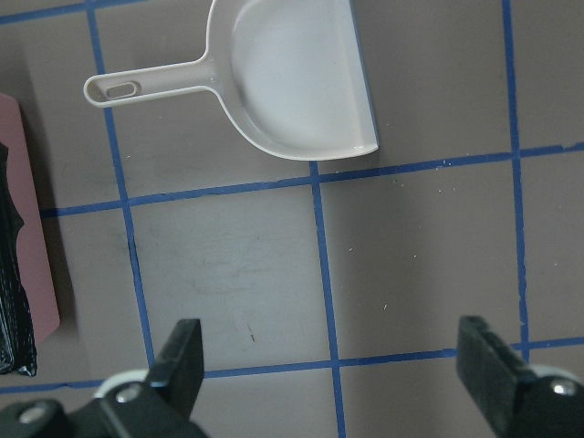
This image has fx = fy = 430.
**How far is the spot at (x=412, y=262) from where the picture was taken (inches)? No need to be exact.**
About 21 in.

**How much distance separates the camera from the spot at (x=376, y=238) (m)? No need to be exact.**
0.52 m or so.

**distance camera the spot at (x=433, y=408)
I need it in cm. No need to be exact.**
Roughly 55 cm.

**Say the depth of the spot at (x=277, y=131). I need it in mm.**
Approximately 509 mm.

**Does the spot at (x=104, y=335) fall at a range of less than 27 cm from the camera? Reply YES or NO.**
NO

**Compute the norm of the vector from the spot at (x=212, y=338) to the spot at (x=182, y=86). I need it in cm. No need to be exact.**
Roughly 31 cm in a straight line.

